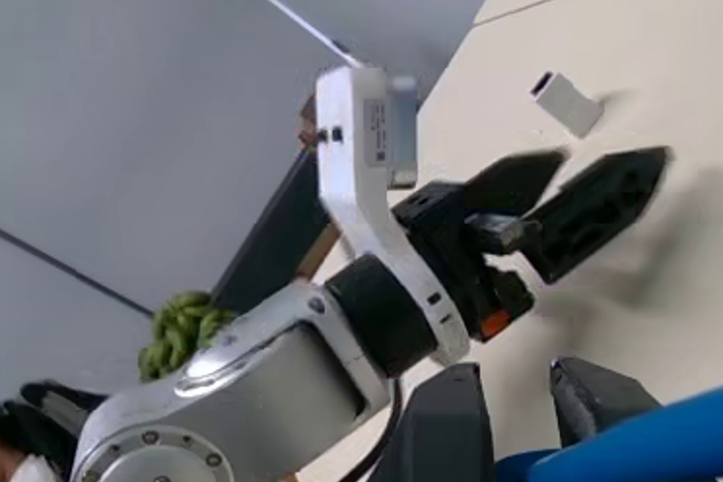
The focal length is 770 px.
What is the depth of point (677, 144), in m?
0.32
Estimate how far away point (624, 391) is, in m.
0.09
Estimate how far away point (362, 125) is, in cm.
26.2
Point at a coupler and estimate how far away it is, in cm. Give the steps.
Pixel: (568, 102)
Opposite edges: (537, 80), (594, 124)
Span in pixels = sqrt((594 - 537)^2 + (124 - 80)^2) = 72 px
Actual span ≈ 3.7 cm
Distance = focal length * actual span / span in pixels = 770 * 3.7 / 72 = 39.6 cm
